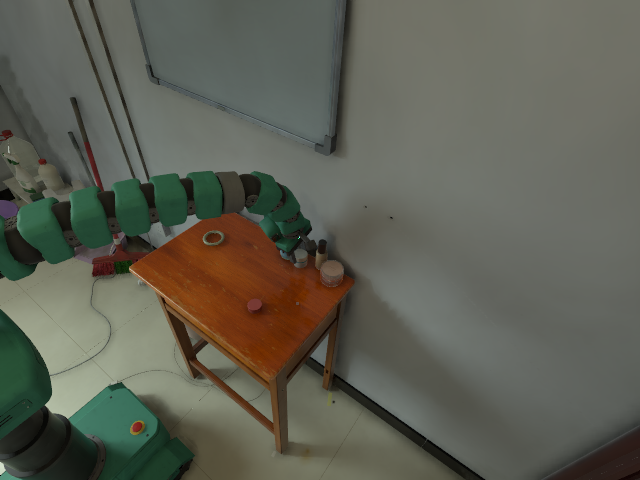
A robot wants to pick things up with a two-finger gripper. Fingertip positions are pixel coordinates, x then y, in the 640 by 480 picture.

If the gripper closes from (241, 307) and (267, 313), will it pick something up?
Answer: Yes

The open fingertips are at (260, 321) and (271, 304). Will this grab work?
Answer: No

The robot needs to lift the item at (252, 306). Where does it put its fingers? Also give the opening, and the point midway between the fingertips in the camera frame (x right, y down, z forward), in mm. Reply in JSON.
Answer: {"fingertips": [[243, 309], [266, 306]], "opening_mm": 64, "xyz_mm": [-184, 193, 1026]}

